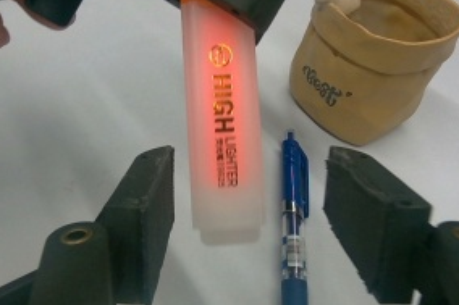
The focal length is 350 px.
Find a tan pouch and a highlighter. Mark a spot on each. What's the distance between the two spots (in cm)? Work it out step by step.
Tan pouch: at (370, 55), depth ≈ 17.2 cm
Highlighter: at (218, 39), depth ≈ 11.3 cm
Difference across the image ≈ 7.6 cm
Depth difference = 17.2 − 11.3 = 5.9 cm
Distance = √(difference across the image² + depth difference²) = √(7.6² + 5.9²) = 9.6 cm
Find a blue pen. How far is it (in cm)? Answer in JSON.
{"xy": [294, 158], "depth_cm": 20.5}
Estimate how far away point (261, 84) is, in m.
0.259
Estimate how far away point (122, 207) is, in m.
0.070
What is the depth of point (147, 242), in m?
0.072
